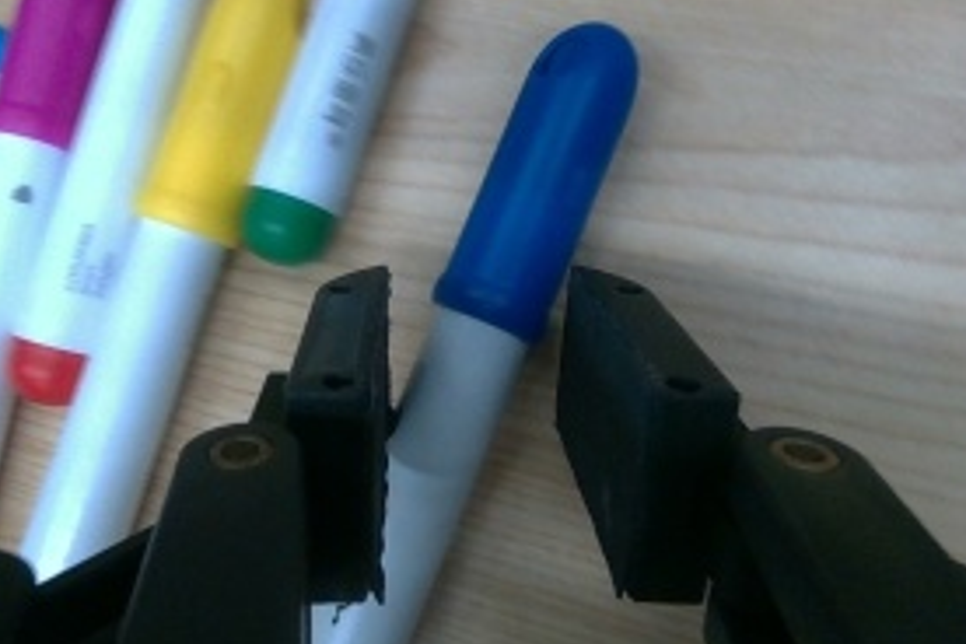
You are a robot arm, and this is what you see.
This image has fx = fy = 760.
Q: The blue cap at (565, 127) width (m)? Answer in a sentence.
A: The blue cap at (565, 127) measures 0.015 m across.
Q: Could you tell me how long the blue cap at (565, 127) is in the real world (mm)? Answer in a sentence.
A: The longest visible dimension of the blue cap at (565, 127) is 46 mm.
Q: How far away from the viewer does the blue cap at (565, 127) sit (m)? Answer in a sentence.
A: In camera coordinates, the blue cap at (565, 127) has a depth of 0.109 m.
